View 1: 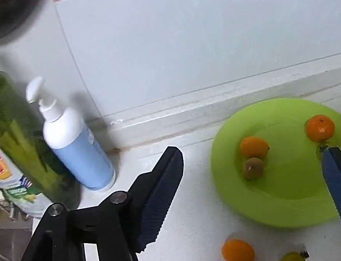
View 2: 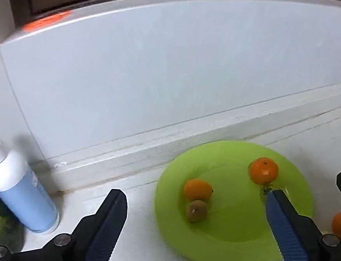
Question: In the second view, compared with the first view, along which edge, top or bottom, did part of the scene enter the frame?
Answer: top

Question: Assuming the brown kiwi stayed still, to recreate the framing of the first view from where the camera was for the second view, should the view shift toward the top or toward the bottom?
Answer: toward the bottom

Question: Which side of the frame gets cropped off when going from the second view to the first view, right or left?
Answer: right

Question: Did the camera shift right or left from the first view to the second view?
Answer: right

